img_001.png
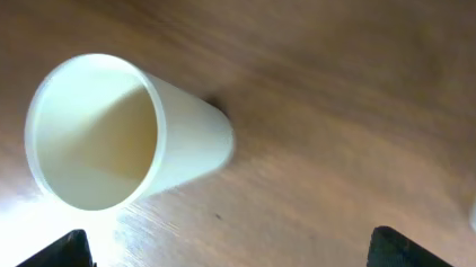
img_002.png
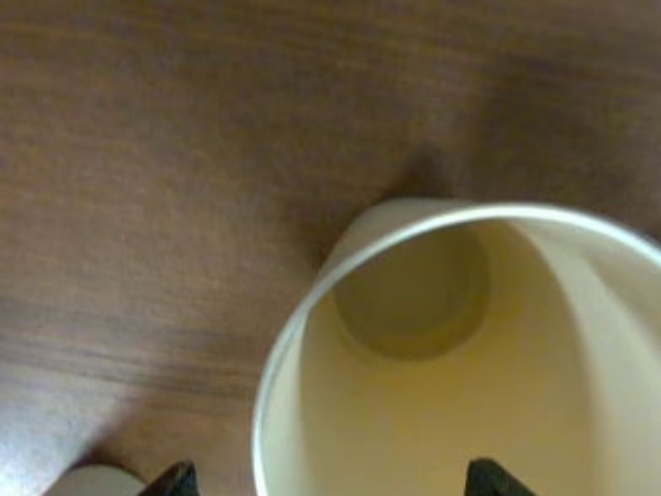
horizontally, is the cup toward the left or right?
right
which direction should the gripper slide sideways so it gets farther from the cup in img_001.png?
right
